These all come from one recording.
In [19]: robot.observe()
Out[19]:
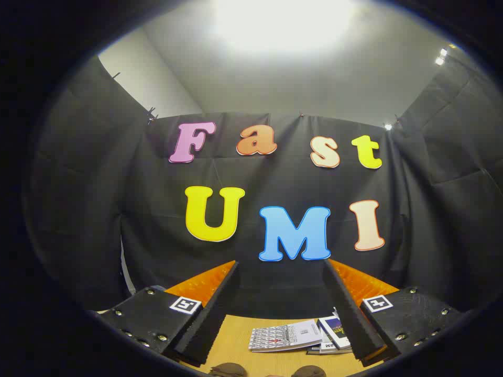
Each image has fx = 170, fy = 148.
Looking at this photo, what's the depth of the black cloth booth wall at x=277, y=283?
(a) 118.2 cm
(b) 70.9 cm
(b)
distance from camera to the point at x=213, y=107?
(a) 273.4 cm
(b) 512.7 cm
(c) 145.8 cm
(a)
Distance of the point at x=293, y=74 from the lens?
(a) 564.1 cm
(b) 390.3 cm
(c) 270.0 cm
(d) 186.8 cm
(d)
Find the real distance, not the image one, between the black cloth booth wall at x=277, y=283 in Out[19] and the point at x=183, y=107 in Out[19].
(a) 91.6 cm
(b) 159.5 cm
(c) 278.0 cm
(c)
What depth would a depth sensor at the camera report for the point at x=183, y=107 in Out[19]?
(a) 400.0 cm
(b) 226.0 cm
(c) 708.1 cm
(b)
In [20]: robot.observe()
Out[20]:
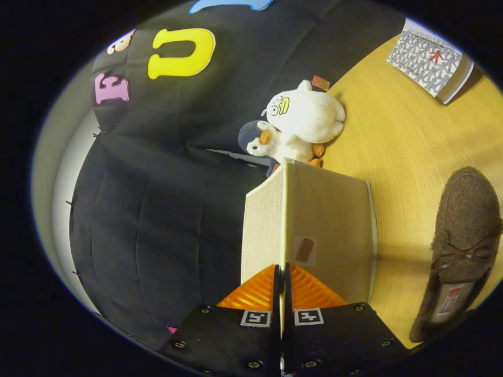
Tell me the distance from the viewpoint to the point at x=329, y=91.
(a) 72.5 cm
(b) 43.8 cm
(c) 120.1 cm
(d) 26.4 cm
(b)
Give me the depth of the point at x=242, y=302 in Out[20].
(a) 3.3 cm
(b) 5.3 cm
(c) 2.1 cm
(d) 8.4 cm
(d)
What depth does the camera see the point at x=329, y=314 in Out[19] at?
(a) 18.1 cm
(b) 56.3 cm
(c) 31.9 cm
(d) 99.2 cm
(b)
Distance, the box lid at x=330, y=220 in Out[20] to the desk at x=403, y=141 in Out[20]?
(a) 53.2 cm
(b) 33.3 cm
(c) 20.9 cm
(c)
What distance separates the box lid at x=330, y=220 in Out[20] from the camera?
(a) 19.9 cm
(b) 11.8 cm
(a)
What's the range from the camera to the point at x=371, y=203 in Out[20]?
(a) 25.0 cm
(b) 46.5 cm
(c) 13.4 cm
(a)
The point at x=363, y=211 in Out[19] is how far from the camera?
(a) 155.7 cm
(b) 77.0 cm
(b)
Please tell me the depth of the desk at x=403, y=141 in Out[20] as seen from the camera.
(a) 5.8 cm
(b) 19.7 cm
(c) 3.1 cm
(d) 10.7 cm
(b)
